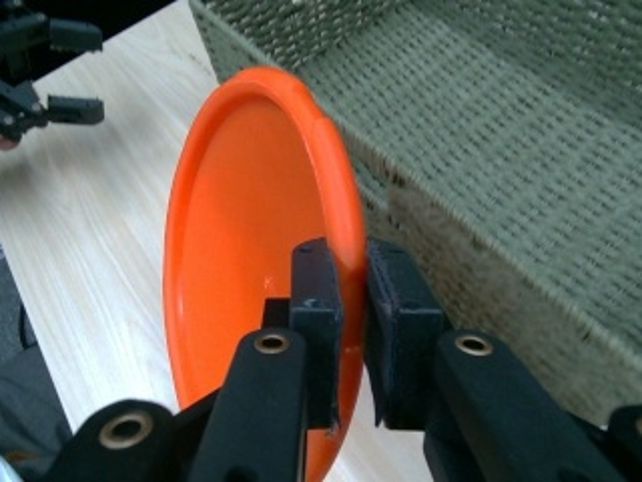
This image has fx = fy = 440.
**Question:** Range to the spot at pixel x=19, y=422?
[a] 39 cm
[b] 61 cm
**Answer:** a

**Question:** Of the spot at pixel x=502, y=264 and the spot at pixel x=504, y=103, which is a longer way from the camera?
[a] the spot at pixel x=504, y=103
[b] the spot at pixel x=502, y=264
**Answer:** a

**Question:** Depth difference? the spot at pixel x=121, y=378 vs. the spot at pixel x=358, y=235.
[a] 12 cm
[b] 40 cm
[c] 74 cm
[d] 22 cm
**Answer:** d

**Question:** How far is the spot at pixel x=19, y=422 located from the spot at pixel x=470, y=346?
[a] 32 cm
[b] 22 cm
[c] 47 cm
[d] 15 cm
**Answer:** c

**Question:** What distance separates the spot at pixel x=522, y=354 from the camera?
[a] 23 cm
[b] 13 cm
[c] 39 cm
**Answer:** a

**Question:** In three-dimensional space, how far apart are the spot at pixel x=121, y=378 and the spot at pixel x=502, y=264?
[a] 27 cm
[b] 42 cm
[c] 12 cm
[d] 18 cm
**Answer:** a

